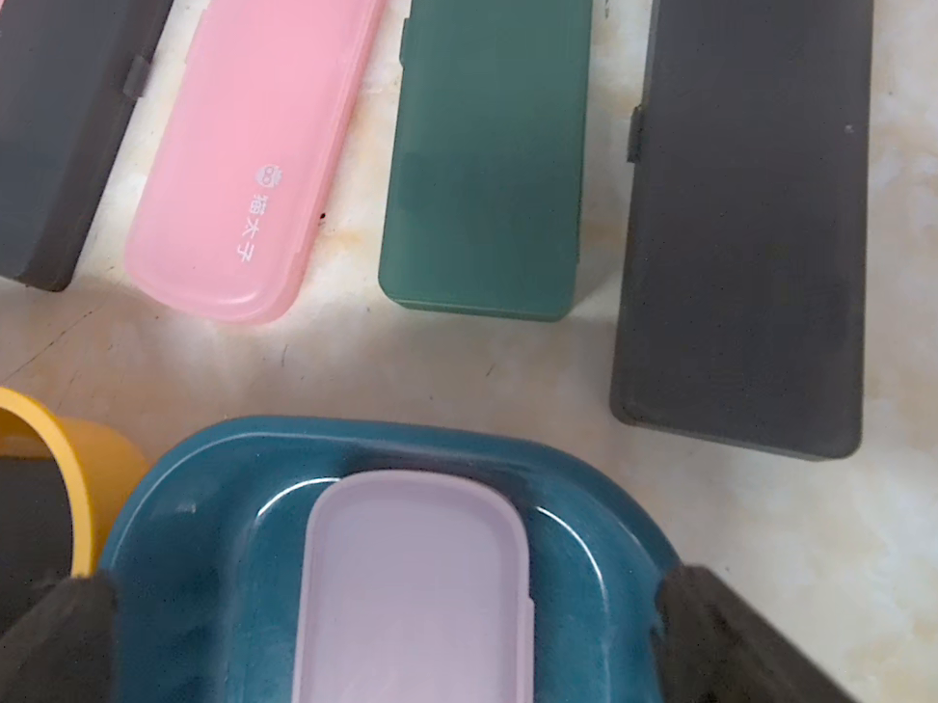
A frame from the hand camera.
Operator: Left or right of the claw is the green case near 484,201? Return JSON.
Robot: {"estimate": "right"}
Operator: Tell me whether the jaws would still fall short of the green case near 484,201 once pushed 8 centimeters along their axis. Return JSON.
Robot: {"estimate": true}
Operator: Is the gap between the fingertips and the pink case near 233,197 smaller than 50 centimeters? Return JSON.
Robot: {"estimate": true}
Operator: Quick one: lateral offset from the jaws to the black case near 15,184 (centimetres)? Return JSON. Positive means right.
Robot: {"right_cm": -16.7}
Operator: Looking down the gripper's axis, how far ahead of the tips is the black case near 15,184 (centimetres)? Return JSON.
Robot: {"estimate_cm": 21.1}
